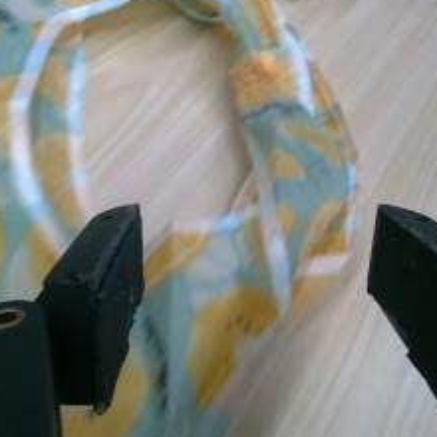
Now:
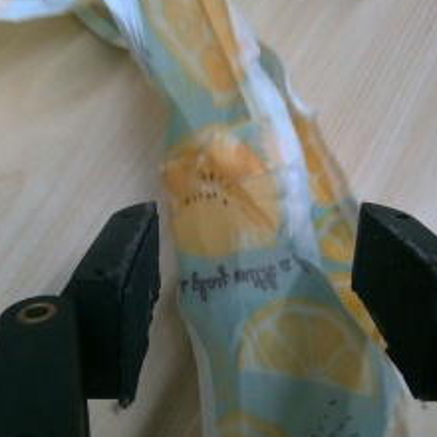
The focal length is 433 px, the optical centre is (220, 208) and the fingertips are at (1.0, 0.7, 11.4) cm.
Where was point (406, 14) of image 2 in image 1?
[379, 18]
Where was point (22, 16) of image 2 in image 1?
out of view
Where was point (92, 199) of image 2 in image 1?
[185, 99]
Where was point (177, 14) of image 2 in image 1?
out of view
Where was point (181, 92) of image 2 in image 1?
[245, 29]
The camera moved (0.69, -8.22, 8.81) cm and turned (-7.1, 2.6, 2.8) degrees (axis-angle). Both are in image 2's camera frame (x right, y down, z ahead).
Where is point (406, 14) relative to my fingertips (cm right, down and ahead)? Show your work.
Same point in image 1: (379, 18)
Lens distortion: small
With the camera's turn undone = (379, 18) rotated by (7.1, -2.6, -2.8) degrees = (356, -54)
Shift in y = -54 − 14 = -68 px
Pixels from centre = -54 − 208 = -262 px
Depth = (focal length × move down − pixels from centre × move ahead) ÷ shift = (433 × (-8.22) − (-262) × 8.81) ÷ (-68) = (-3559.26 − (-2308.22)) ÷ (-68) = -1251.04 ÷ (-68) = 18.4 cm
Right of the camera = (x − centre x) × depth ÷ focal length = (406 − 220) × 18.4 ÷ 433 = 7.9 cm
Down from the camera = (y − centre y) × depth ÷ focal length = (14 − 208) × 18.4 ÷ 433 = -8.2 cm
From the fingertips = (right, down, depth) − fingertips = (7.9, -8.2, 18.4) − (1.0, 0.7, 11.4) = (6.9, -8.9, 7.0) cm
If I closed now, would that point be between the fingertips? no
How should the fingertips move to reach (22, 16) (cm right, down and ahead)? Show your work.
Same point in image 1: out of view, so can't triangulate
Estimated depth ≈ 13.9 cm
Right of the camera = (x − centre x) × depth ÷ focal length = (22 − 220) × 13.9 ÷ 433 = -6.4 cm
Down from the camera = (y − centre y) × depth ÷ focal length = (16 − 208) × 13.9 ÷ 433 = -6.2 cm
From the fingertips = (right, down, depth) − fingertips = (-6.4, -6.2, 13.9) − (1.0, 0.7, 11.4) = (-7.4, -6.9, 2.5) cm
If I closed now, would that point be between the fingertips? no
